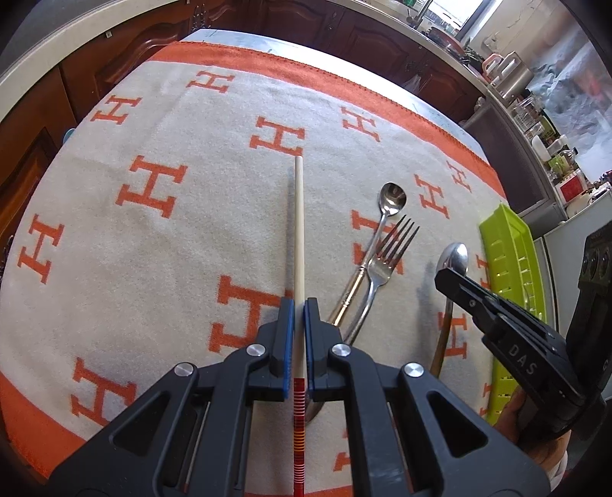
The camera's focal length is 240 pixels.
The actual distance between the spot at pixel <437, 368> and the spot at pixel <380, 305> is close to 3.2 in.
The photo places the spot at pixel <441, 417> at a depth of 1.9 in.
The z-distance from the camera to the spot at pixel <481, 120> is 28.4 in.
The spot at pixel <240, 246> appears at a camera distance of 5.6 in.
The z-distance from the camera to the spot at pixel <437, 368> is 5.8 in.
